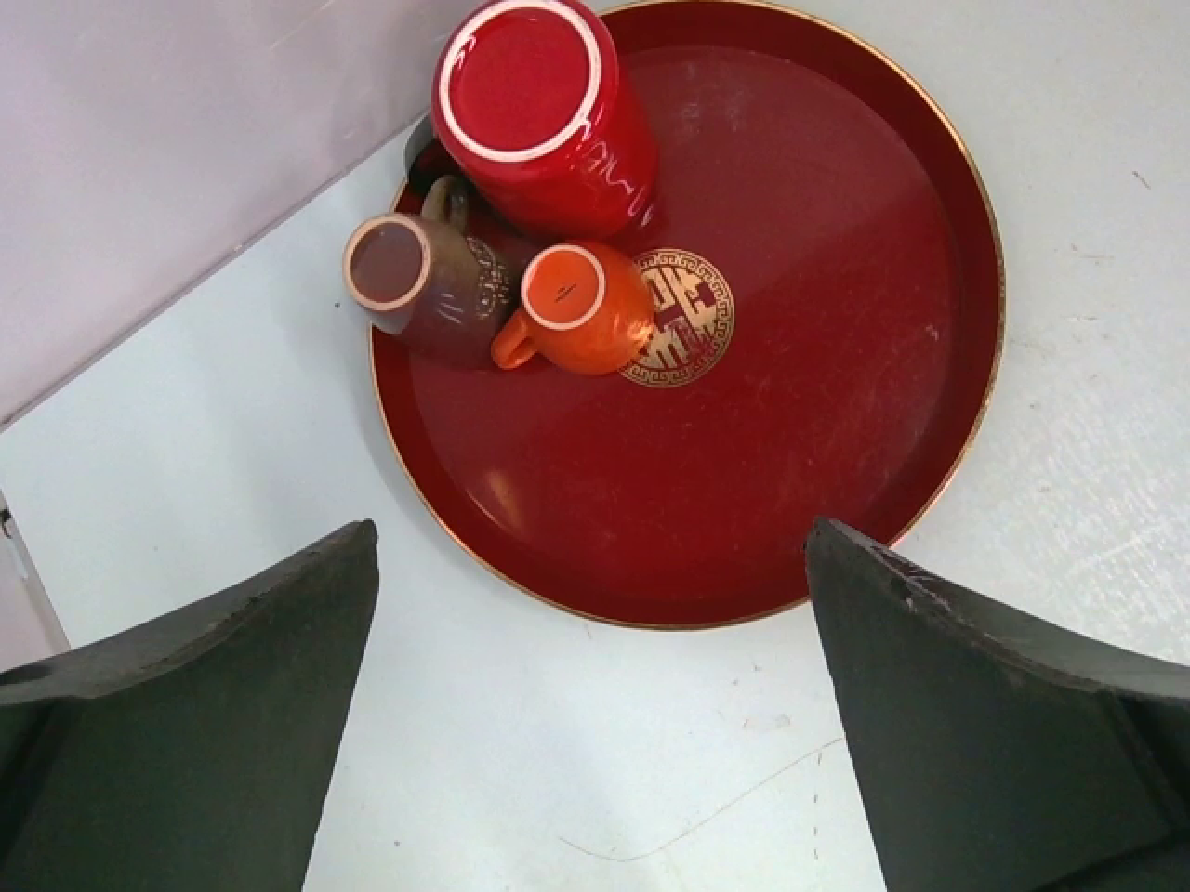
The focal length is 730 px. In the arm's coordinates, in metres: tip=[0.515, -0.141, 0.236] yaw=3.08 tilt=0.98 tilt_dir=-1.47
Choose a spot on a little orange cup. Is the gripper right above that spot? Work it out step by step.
Little orange cup: pixel (584, 314)
Where the gripper would land: (701, 520)
Error right in the image ≈ -0.044 m
Error up in the image ≈ 0.091 m
Image right, in the arm's axes = (cos(yaw), sin(yaw)) = (cos(3.08), sin(3.08)) = (-0.998, 0.062)
Image up, in the arm's axes = (-sin(yaw), cos(yaw)) = (-0.062, -0.998)
Move = error right * image right + error up * image up = -0.044 * (-0.998, 0.062) + 0.091 * (-0.062, -0.998) = (0.038, -0.094) m
Target = tip + move = (0.515, -0.141) + (0.038, -0.094) = (0.553, -0.235) m
Distance to move = sqrt(0.038^2 + (-0.094)^2) = 0.101 m
Lined up (within 0.02 m)? 0.101 >= 0.02, so no
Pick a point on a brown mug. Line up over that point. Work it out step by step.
Brown mug: pixel (432, 287)
Where the gripper would land: (701, 520)
Error right in the image ≈ -0.102 m
Error up in the image ≈ 0.100 m
Image right, in the arm's axes = (cos(yaw), sin(yaw)) = (cos(3.08), sin(3.08)) = (-0.998, 0.062)
Image up, in the arm's axes = (-sin(yaw), cos(yaw)) = (-0.062, -0.998)
Move = error right * image right + error up * image up = -0.102 * (-0.998, 0.062) + 0.100 * (-0.062, -0.998) = (0.096, -0.106) m
Target = tip + move = (0.515, -0.141) + (0.096, -0.106) = (0.611, -0.247) m
Distance to move = sqrt(0.096^2 + (-0.106)^2) = 0.143 m
Lined up already (within 0.02 m)? 0.143 >= 0.02, so no
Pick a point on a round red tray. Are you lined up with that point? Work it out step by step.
Round red tray: pixel (820, 246)
Where the gripper would land: (701, 520)
Error right in the image ≈ 0.060 m
Error up in the image ≈ 0.133 m
Image right, in the arm's axes = (cos(yaw), sin(yaw)) = (cos(3.08), sin(3.08)) = (-0.998, 0.062)
Image up, in the arm's axes = (-sin(yaw), cos(yaw)) = (-0.062, -0.998)
Move = error right * image right + error up * image up = 0.060 * (-0.998, 0.062) + 0.133 * (-0.062, -0.998) = (-0.068, -0.129) m
Target = tip + move = (0.515, -0.141) + (-0.068, -0.129) = (0.447, -0.270) m
Distance to move = sqrt((-0.068)^2 + (-0.129)^2) = 0.146 m
Lined up (within 0.02 m)? 0.146 >= 0.02, so no
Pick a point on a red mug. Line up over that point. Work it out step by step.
Red mug: pixel (540, 116)
Where the gripper would land: (701, 520)
Error right in the image ≈ -0.053 m
Error up in the image ≈ 0.165 m
Image right, in the arm's axes = (cos(yaw), sin(yaw)) = (cos(3.08), sin(3.08)) = (-0.998, 0.062)
Image up, in the arm's axes = (-sin(yaw), cos(yaw)) = (-0.062, -0.998)
Move = error right * image right + error up * image up = -0.053 * (-0.998, 0.062) + 0.165 * (-0.062, -0.998) = (0.043, -0.168) m
Target = tip + move = (0.515, -0.141) + (0.043, -0.168) = (0.558, -0.309) m
Distance to move = sqrt(0.043^2 + (-0.168)^2) = 0.173 m
Lined up already (within 0.02 m)? 0.173 >= 0.02, so no
